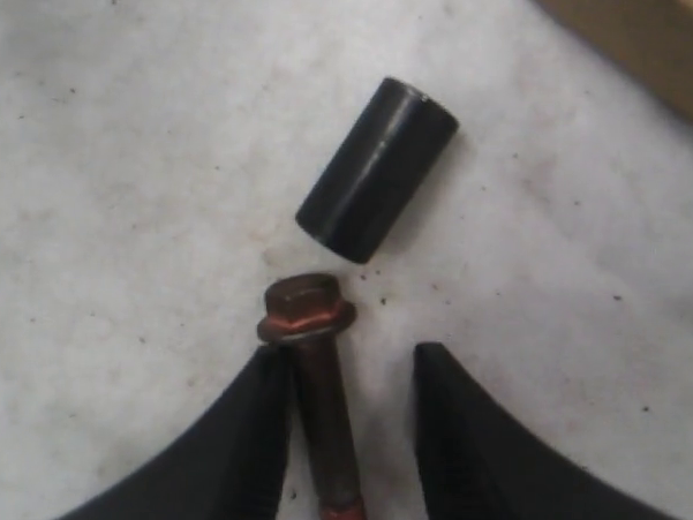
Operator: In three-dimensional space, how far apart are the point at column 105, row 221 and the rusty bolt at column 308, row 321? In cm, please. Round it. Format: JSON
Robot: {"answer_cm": 5}
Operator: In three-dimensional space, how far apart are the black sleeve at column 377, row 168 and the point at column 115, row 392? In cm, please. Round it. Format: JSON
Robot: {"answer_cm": 8}
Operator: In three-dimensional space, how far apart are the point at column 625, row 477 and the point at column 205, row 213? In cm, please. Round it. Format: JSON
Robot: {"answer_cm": 11}
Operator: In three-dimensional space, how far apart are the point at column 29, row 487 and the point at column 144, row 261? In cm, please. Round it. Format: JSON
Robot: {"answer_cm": 6}
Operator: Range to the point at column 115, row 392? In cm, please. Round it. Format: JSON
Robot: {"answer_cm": 13}
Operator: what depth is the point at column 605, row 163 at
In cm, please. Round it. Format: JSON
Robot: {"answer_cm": 12}
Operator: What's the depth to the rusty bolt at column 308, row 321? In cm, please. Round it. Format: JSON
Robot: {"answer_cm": 11}
